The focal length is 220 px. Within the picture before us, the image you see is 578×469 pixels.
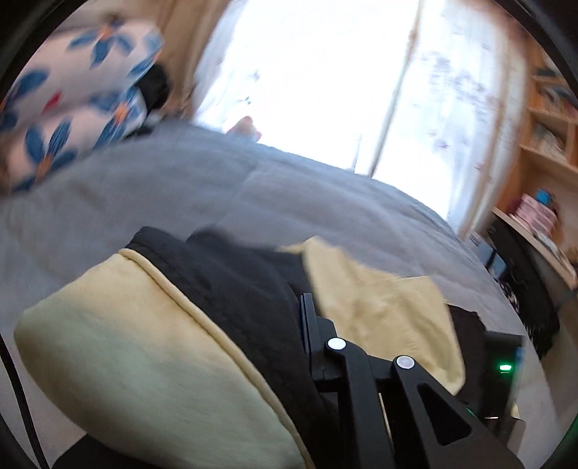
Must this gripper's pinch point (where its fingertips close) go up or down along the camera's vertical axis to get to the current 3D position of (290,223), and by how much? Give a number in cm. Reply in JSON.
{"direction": "up", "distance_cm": 7.5}

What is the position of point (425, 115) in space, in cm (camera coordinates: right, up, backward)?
(71.7, 67.4, -85.5)

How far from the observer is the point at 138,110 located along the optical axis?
568 millimetres

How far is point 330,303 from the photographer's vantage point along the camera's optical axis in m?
0.229

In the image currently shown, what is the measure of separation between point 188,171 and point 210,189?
99mm

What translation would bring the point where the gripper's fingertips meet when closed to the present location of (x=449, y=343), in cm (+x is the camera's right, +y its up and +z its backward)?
(21.8, -9.9, -8.7)

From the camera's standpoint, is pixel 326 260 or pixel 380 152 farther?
pixel 380 152

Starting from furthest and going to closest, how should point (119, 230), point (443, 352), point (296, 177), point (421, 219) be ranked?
point (421, 219) → point (296, 177) → point (119, 230) → point (443, 352)

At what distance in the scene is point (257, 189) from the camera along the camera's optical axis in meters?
0.513

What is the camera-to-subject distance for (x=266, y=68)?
943mm

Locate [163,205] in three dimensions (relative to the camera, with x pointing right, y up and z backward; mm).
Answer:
(-222, 70, -348)

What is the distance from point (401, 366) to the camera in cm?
6.3

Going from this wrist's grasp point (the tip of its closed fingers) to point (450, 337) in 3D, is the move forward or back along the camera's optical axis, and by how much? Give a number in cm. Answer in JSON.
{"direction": "forward", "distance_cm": 9.5}

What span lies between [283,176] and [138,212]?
0.429 m

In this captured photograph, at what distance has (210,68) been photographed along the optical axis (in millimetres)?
863

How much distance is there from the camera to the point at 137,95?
0.540 meters

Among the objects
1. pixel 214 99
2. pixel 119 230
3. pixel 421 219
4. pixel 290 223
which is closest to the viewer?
pixel 119 230

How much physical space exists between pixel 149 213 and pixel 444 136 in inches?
56.26

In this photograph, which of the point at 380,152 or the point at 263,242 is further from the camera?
the point at 380,152

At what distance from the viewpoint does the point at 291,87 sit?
0.975 m

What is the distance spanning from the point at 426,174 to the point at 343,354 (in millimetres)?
1306

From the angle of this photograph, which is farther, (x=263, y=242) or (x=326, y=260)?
(x=263, y=242)

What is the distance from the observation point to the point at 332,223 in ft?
1.575

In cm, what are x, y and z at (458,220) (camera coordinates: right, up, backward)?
(100.7, 14.3, -102.0)

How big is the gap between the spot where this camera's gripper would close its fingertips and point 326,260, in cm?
16.2

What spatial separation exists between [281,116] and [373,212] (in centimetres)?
80.9

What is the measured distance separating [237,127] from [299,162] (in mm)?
497
